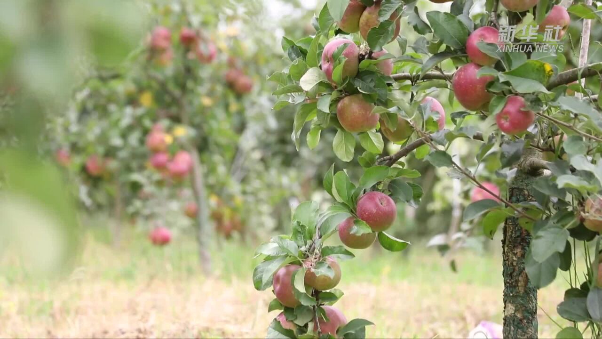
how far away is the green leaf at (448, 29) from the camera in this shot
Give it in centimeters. 125.6cm
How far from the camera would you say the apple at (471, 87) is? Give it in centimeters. 123.2cm
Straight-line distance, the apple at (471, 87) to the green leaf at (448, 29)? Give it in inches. 4.0in
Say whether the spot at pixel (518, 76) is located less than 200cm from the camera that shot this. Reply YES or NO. YES
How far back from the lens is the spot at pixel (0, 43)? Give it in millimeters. 693mm
